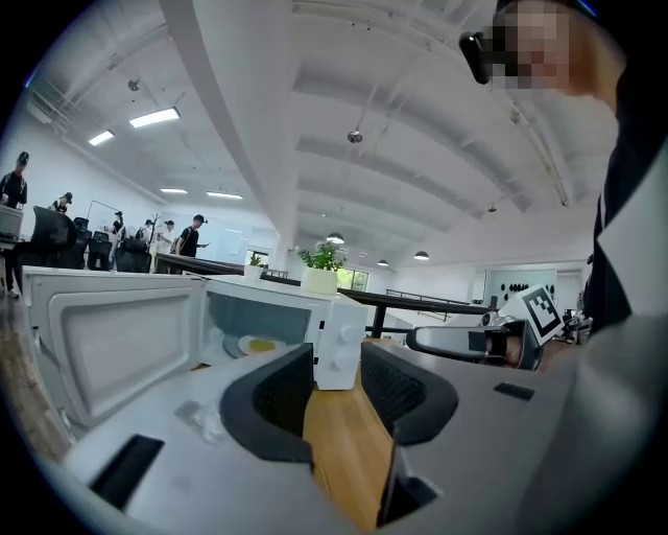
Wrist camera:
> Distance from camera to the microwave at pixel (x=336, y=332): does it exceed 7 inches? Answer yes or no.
yes
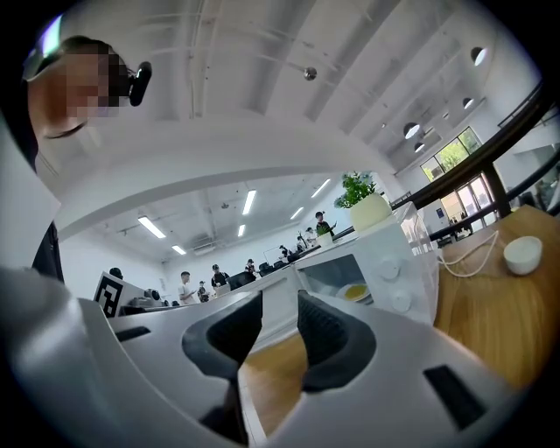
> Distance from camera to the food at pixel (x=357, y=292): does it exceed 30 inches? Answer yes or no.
no
